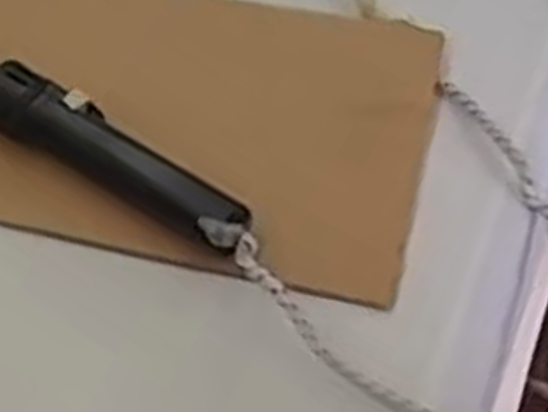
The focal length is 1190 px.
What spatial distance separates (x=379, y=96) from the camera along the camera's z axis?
2.236 ft

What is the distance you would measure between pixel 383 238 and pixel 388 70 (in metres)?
0.097

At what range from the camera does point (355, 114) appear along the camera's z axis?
681mm

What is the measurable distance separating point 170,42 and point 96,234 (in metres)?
0.136

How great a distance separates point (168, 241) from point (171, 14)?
160mm

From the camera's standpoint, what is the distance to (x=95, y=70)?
2.312 ft

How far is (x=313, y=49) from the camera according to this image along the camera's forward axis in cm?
68.3

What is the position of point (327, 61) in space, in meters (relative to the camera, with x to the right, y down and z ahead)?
(0.030, -0.082, 0.681)

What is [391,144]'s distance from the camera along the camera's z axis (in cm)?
68.4

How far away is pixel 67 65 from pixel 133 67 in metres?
0.043

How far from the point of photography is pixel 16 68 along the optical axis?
645mm

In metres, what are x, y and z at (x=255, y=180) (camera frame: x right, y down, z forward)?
(-0.011, -0.015, 0.703)

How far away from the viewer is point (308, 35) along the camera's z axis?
27.13 inches

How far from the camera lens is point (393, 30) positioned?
2.282 ft

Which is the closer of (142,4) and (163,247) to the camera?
(163,247)

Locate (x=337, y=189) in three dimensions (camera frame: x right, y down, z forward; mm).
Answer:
(37, -10, 693)

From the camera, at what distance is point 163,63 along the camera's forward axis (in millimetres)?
694

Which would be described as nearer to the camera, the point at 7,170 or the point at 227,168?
the point at 7,170

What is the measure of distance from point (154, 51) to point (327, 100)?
10.6 cm

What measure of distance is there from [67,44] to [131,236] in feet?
0.496
